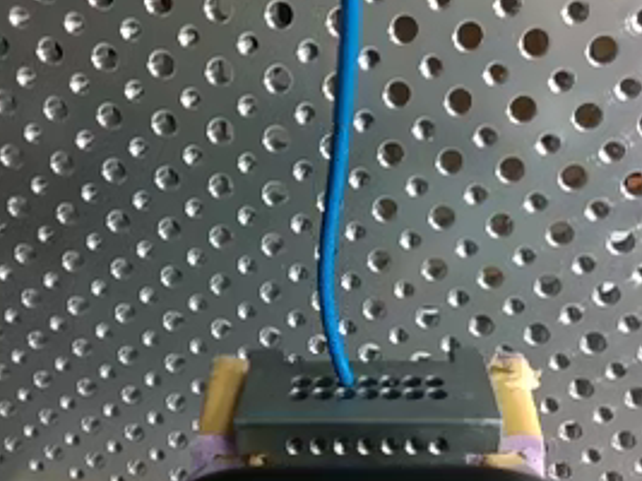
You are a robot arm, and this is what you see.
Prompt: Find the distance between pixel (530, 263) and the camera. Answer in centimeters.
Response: ~25.0 cm

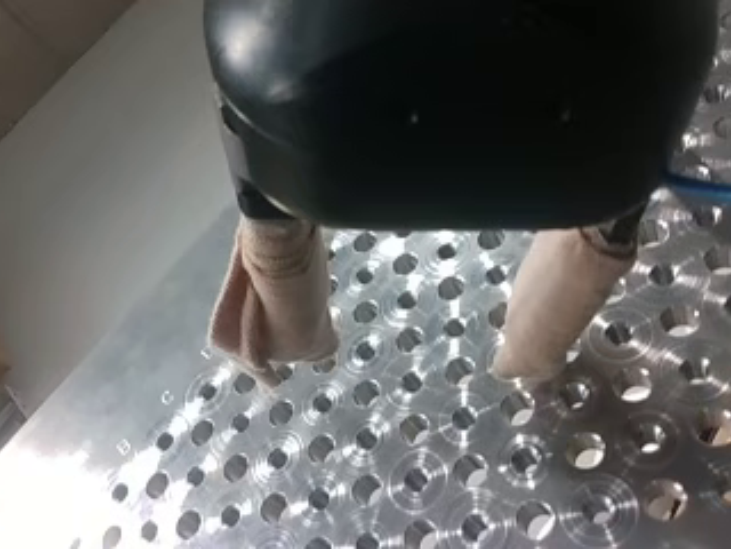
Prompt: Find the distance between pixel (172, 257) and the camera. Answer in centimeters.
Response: ~144.0 cm

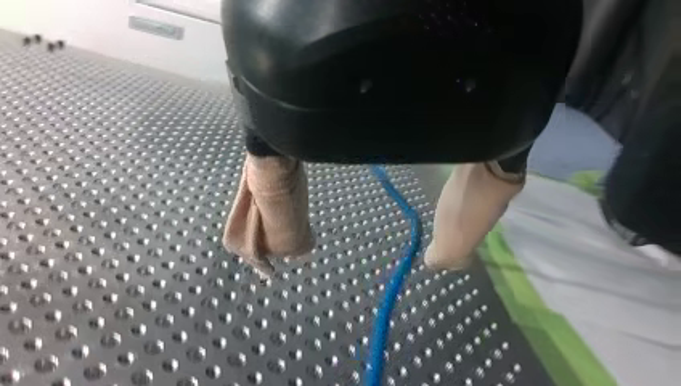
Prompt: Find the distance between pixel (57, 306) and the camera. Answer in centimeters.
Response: ~24.2 cm

